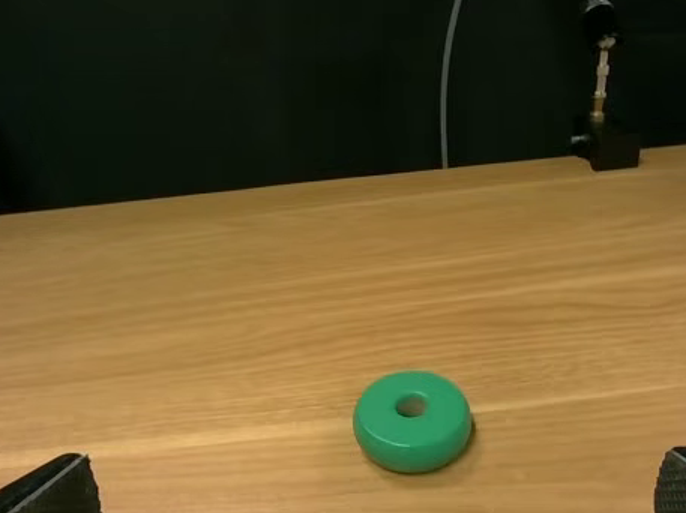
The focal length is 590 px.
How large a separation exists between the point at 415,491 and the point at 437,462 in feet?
0.054

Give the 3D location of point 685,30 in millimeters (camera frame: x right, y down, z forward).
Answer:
(392, -259, 659)

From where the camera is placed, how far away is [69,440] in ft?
1.036

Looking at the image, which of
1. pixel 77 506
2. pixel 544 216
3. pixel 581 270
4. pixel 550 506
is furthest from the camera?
pixel 544 216

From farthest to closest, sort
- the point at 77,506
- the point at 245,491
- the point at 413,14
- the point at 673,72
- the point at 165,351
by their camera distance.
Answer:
the point at 673,72 > the point at 413,14 > the point at 165,351 > the point at 245,491 > the point at 77,506

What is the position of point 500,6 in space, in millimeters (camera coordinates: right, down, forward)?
(170, -270, 632)

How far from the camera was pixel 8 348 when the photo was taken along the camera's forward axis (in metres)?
0.400

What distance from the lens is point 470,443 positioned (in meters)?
0.284

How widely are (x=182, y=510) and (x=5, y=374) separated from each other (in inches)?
7.11

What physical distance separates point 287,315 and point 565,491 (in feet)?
0.689

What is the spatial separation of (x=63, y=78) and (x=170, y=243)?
0.271m

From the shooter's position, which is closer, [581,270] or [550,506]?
[550,506]

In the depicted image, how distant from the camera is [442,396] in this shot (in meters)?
0.288

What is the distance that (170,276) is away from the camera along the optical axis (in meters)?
0.464

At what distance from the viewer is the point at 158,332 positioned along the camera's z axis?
0.399 meters

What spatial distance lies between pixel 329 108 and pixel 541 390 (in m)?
0.456

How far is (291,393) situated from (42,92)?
510mm

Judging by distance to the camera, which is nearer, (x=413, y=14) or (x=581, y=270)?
(x=581, y=270)

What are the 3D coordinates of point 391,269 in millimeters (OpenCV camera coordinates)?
(36, 10, 441)

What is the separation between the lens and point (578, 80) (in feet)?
2.203

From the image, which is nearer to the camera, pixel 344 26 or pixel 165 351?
pixel 165 351

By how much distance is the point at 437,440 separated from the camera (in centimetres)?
26.5

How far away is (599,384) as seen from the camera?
1.015ft
